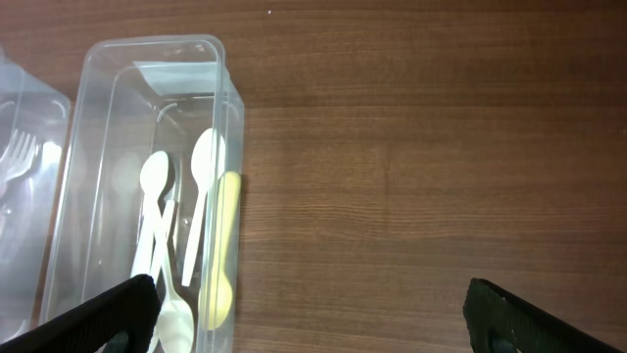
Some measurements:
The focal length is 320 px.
**how far do I still have to push forward to be even with the white spoon handle at (190,254)
Give it in inches. Roughly is fine.**
8 inches

**Is the yellow spoon at (220,289) positioned less than 4.1 inches from the arm's fingertips? Write 1 for yes and 0 for no.**
0

**Check: the white spoon handle at (190,254) lies to the left of the end effector? Write 1 for yes and 0 for no.**
1

